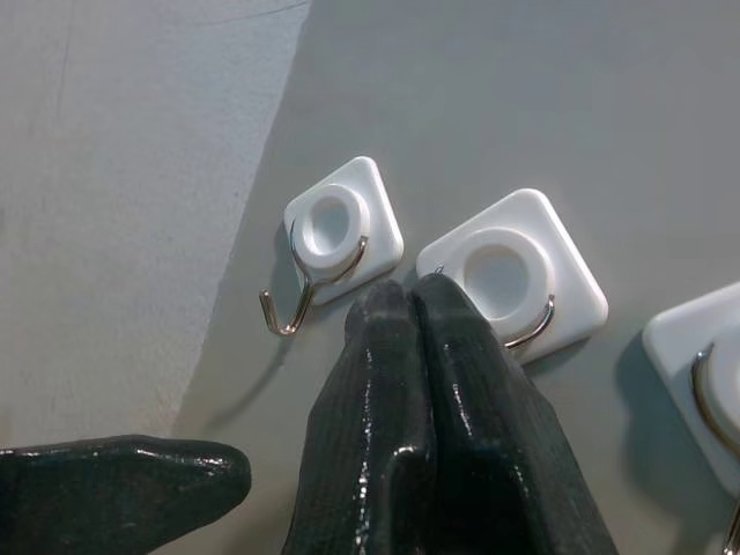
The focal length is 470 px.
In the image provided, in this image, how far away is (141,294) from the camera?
227 mm

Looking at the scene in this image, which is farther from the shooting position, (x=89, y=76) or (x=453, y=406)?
(x=89, y=76)

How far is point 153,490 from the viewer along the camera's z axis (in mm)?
116

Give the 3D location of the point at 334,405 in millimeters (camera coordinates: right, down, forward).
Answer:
(-5, 18, 62)

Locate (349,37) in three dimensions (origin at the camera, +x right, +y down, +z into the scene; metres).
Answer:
(-0.008, -0.089, 0.178)

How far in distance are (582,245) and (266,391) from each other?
0.116m

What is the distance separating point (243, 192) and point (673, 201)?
0.154 m

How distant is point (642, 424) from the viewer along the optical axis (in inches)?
4.13

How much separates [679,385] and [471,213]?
66 millimetres

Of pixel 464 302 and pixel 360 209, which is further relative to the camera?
pixel 360 209

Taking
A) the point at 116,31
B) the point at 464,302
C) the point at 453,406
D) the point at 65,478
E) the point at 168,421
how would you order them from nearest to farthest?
the point at 453,406 < the point at 464,302 < the point at 65,478 < the point at 168,421 < the point at 116,31

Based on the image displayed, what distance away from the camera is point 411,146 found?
0.152 meters

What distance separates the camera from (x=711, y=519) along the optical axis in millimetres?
95

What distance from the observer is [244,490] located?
125mm

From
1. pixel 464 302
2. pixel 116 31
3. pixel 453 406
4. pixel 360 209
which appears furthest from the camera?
pixel 116 31

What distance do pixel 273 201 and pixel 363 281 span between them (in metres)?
0.059

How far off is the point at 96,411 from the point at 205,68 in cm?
17.8

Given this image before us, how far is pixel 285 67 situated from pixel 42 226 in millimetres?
205

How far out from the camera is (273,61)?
7.92 inches

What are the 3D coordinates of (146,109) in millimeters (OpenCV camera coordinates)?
(-120, -87, 251)

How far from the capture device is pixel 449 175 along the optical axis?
14.2 centimetres

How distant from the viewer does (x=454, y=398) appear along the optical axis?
0.062 metres

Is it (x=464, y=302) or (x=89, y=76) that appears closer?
(x=464, y=302)
